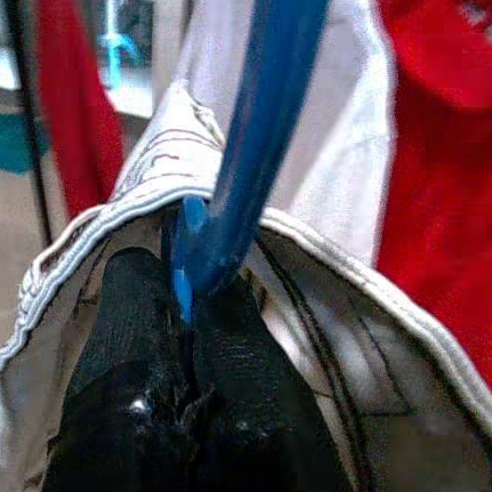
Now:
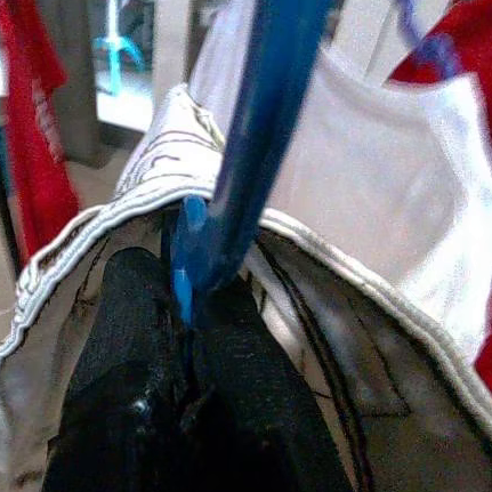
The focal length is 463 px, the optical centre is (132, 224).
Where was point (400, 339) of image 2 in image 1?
on the gripper
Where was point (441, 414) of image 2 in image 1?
on the gripper
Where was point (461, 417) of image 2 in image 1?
on the gripper
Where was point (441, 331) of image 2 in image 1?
on the gripper
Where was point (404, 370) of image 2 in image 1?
on the gripper
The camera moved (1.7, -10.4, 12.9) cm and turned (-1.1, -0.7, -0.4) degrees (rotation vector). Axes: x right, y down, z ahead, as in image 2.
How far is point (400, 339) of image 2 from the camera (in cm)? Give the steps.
Same point in image 1: it moves with the camera, so can't triangulate
Estimated depth ≈ 7.7 cm
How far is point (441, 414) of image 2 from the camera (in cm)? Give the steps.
Same point in image 1: it moves with the camera, so can't triangulate
Estimated depth ≈ 7.6 cm
